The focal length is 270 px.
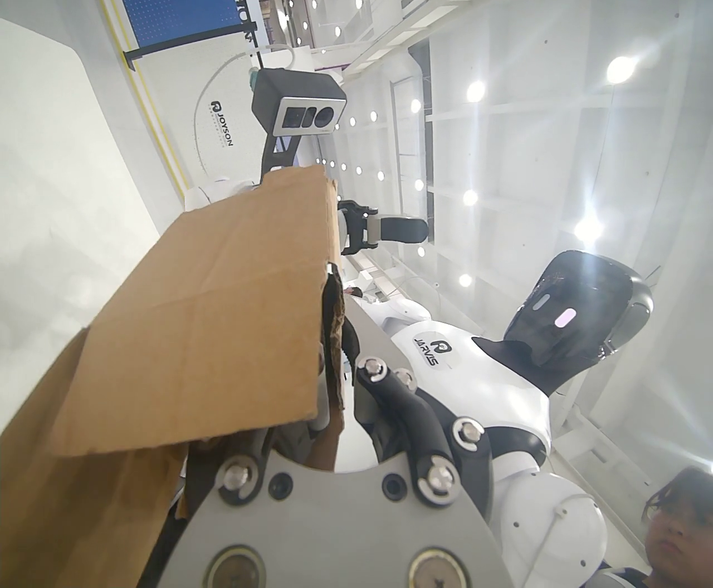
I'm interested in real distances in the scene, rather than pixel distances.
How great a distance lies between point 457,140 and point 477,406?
539.4 centimetres

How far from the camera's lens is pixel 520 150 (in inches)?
148.98

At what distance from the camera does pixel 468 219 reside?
4894 mm

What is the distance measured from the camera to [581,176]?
3.335 m

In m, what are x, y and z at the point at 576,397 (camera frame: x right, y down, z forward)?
(3.786, 1.580, 4.071)

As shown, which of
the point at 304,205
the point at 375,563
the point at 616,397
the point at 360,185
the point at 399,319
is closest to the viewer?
the point at 375,563

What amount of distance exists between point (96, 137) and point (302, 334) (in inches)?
28.83

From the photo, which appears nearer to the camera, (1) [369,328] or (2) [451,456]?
(2) [451,456]

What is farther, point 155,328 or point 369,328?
point 369,328

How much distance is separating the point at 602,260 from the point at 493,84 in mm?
4911

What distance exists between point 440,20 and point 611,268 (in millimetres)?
5566

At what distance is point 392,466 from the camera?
0.205 ft

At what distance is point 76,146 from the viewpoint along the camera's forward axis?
16.85 inches

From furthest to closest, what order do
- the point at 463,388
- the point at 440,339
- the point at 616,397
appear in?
the point at 616,397 → the point at 440,339 → the point at 463,388

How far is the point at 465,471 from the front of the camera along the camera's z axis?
6.5 cm

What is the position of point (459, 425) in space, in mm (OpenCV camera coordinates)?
(33, 35, 73)

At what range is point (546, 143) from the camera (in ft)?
11.445

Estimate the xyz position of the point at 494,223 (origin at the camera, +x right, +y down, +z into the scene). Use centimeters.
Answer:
(263.0, -129.6, 447.1)

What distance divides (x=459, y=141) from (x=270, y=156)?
5423mm

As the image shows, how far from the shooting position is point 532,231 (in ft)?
13.206

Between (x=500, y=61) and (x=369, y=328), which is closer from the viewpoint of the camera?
(x=369, y=328)

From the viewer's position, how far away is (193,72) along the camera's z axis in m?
2.293

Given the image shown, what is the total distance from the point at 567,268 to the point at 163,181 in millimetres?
3064
